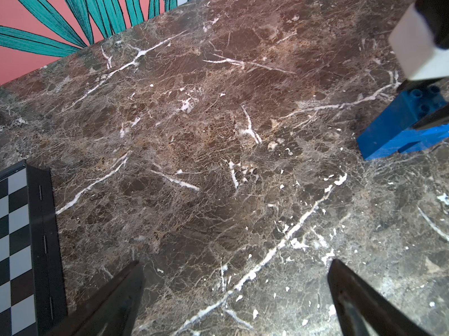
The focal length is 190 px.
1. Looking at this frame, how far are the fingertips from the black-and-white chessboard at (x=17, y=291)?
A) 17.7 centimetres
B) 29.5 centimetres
B) 29.5 centimetres
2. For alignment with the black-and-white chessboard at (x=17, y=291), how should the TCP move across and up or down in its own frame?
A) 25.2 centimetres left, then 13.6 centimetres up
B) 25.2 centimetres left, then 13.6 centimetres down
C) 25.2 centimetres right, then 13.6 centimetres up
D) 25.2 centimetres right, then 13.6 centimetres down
B) 25.2 centimetres left, then 13.6 centimetres down
